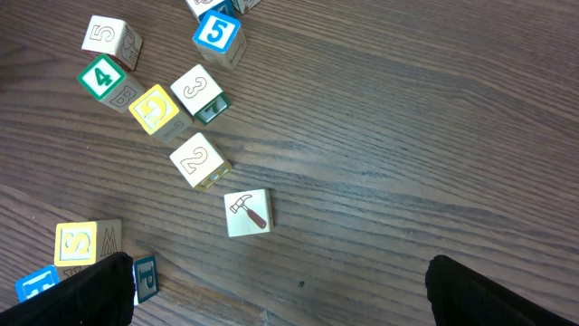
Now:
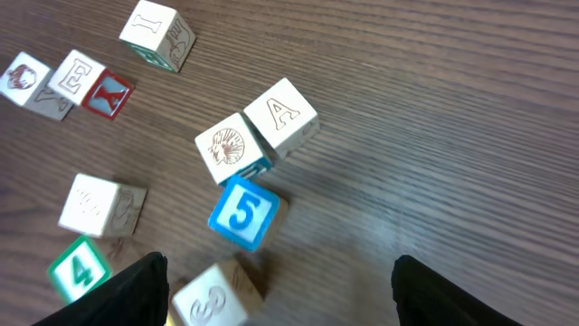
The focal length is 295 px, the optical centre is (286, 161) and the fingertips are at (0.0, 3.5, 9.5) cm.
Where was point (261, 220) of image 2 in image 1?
[228, 35]
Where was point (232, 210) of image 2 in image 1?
[208, 31]
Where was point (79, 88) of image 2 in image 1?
out of view
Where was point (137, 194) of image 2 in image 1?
[136, 38]
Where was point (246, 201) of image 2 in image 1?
[218, 25]
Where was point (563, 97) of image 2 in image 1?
out of view
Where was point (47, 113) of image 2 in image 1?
out of view
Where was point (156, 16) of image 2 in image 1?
out of view
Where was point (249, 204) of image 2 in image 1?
[220, 26]
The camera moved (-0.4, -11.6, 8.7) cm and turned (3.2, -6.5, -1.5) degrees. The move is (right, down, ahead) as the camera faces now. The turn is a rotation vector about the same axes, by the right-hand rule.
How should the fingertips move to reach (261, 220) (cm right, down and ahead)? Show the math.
In image 1: (228, 35)
Lens distortion: small
With the camera's turn undone = (228, 35) rotated by (-3.2, 6.5, 1.5) degrees = (266, 55)
Disparity in y = 55 - 220 = -165 px
Pixels from centre = 55 - 161 = -106 px
Depth = (focal length * move down - pixels from centre * move ahead) / disparity = (295 * (-11.6) - (-106) * 8.7) / (-165) = (-3422 - (-922.2)) / (-165) = -2499.8 / (-165) = 15.2 cm
Right of the camera = (x - centre x) * depth / focal length = (261 - 286) * 15.2 / 295 = -1.3 cm
Down from the camera = (y - centre y) * depth / focal length = (220 - 161) * 15.2 / 295 = 3.0 cm
From the fingertips = (right, down, depth) - fingertips = (-1.3, 3.0, 15.2) - (0.0, 3.5, 9.5) = (-1.3, -0.5, 5.7) cm
Would the fingertips close on that exact spot? no
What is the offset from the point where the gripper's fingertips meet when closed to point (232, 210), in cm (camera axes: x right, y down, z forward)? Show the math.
In image 1: (208, 31)
Lens distortion: small
With the camera's turn undone = (208, 31) rotated by (-3.2, 6.5, 1.5) degrees = (247, 51)
Disparity in y = 51 - 210 = -159 px
Pixels from centre = 51 - 161 = -110 px
Depth = (focal length * move down - pixels from centre * move ahead) / disparity = (295 * (-11.6) - (-110) * 8.7) / (-159) = (-3422 - (-957)) / (-159) = -2465 / (-159) = 15.5 cm
Right of the camera = (x - centre x) * depth / focal length = (232 - 286) * 15.5 / 295 = -2.8 cm
Down from the camera = (y - centre y) * depth / focal length = (210 - 161) * 15.5 / 295 = 2.6 cm
From the fingertips = (right, down, depth) - fingertips = (-2.8, 2.6, 15.5) - (0.0, 3.5, 9.5) = (-2.8, -0.9, 6.0) cm
Would the fingertips close on that exact spot? no
